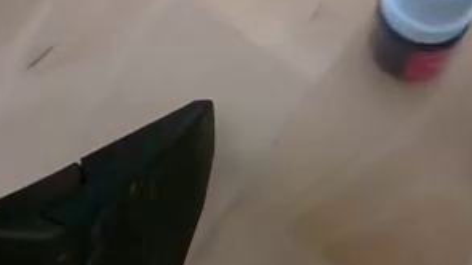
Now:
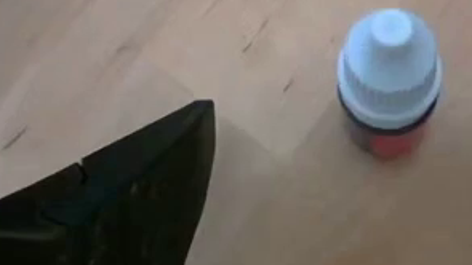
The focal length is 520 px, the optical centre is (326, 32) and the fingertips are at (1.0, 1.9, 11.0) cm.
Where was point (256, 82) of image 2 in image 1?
[285, 7]
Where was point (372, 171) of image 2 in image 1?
[394, 98]
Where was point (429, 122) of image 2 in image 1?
[460, 45]
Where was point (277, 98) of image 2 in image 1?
[305, 24]
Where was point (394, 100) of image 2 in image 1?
[439, 10]
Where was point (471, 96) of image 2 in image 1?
out of view
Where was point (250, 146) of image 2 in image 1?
[278, 68]
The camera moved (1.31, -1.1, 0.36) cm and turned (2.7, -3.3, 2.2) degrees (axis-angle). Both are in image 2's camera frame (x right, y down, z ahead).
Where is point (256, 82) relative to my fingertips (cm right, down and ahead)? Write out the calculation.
Same point in image 1: (285, 7)
Lens distortion: small
Without the rotation = (285, 7) rotated by (-2.7, 3.3, -2.2) degrees = (315, 33)
Parallax in x = 315 - 256 = 59 px
Pixels from centre = 315 - 326 = -11 px
Depth = (focal length * move right - pixels from centre * move ahead) / parallax = (520 * 1.31 - (-11) * 0.36) / 59 = (681.2 - (-3.96)) / 59 = 685.16 / 59 = 11.6 cm
Right of the camera = (x - centre x) * depth / focal length = (256 - 326) * 11.6 / 520 = -1.6 cm
Down from the camera = (y - centre y) * depth / focal length = (82 - 32) * 11.6 / 520 = 1.1 cm
Offset = (right, down, depth) - fingertips = (-1.6, 1.1, 11.6) - (1.0, 1.9, 11.0) = (-2.6, -0.8, 0.6) cm
Would the fingertips close on that exact spot? maybe
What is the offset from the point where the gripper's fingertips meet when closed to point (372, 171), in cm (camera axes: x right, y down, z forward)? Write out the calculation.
Same point in image 1: (394, 98)
Lens distortion: small
Without the rotation = (394, 98) rotated by (-2.7, 3.3, -2.2) degrees = (428, 121)
Parallax in x = 428 - 372 = 56 px
Pixels from centre = 428 - 326 = 102 px
Depth = (focal length * move right - pixels from centre * move ahead) / parallax = (520 * 1.31 - 102 * 0.36) / 56 = (681.2 - 36.72) / 56 = 644.48 / 56 = 11.5 cm
Right of the camera = (x - centre x) * depth / focal length = (372 - 326) * 11.5 / 520 = 1.0 cm
Down from the camera = (y - centre y) * depth / focal length = (171 - 32) * 11.5 / 520 = 3.1 cm
Offset = (right, down, depth) - fingertips = (1.0, 3.1, 11.5) - (1.0, 1.9, 11.0) = (0.0, 1.2, 0.5) cm
Would the fingertips close on that exact spot? maybe
